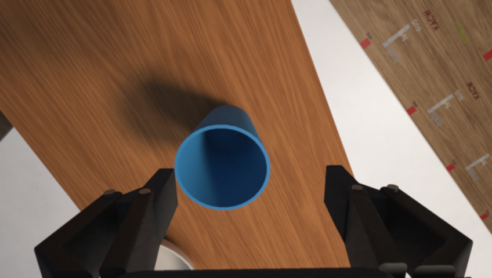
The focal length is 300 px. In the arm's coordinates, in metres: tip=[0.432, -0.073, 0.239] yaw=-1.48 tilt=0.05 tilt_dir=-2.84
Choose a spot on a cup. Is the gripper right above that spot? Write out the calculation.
Cup: at (223, 161)
Where the gripper would land: (246, 97)
Error right in the image ≈ -0.028 m
Error up in the image ≈ -0.066 m
Image right, in the arm's axes = (cos(yaw), sin(yaw)) = (cos(-1.48), sin(-1.48)) = (0.091, -0.996)
Image up, in the arm's axes = (-sin(yaw), cos(yaw)) = (0.996, 0.091)
Move = error right × image right + error up × image up = -0.028 × (0.091, -0.996) + (-0.066) × (0.996, 0.091) = (-0.068, 0.022) m
Target = tip + move = (0.432, -0.073) + (-0.068, 0.022) = (0.364, -0.051) m
Length of the move = √((-0.068)² + 0.022²) = 0.071 m
Lined up (within 0.02 m)? 0.071 ≥ 0.02, so no
